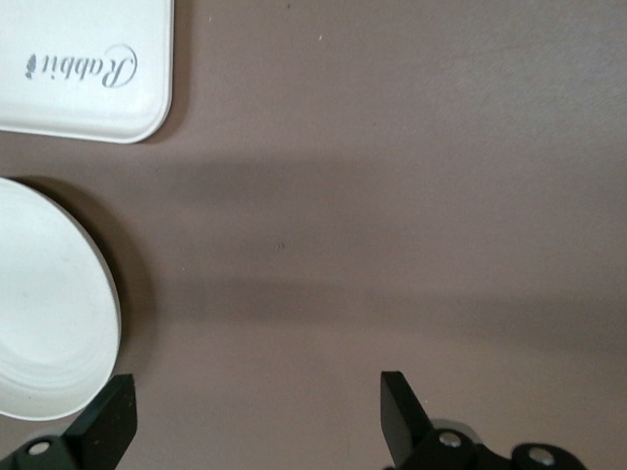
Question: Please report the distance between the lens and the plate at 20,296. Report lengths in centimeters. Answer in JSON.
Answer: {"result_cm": 33.2}

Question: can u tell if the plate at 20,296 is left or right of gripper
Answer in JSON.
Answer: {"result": "left"}

